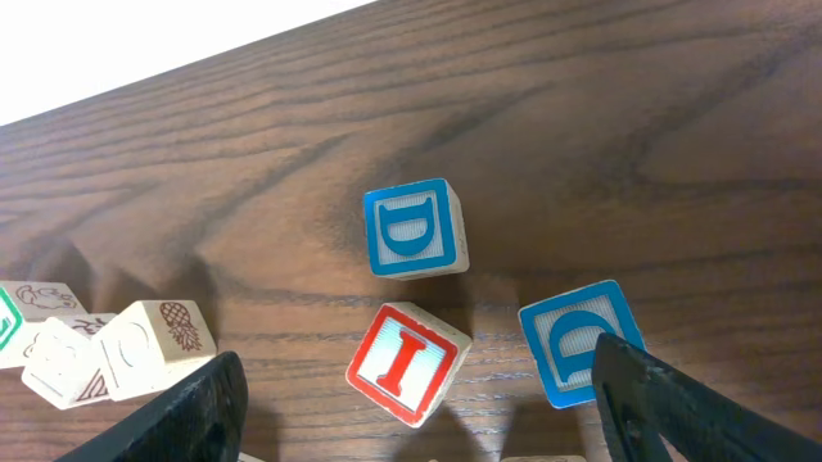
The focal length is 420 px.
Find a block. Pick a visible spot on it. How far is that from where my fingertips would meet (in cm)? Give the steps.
Where the fingertips would meet: at (406, 382), depth ≈ 9.5 cm
Block: at (412, 352), depth ≈ 13.4 cm
Forward = object depth - fingertip depth = 13.4 - 9.5 = 3.9 cm
Right of the fingertips ≈ 0.2 cm
Down from the fingertips ≈ 0.5 cm
Distance = √(forward² + right² + down²) = √(3.9² + 0.2² + 0.5²) = 3.9 cm
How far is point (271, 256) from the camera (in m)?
0.19
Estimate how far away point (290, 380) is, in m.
0.18
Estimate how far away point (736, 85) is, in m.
0.15
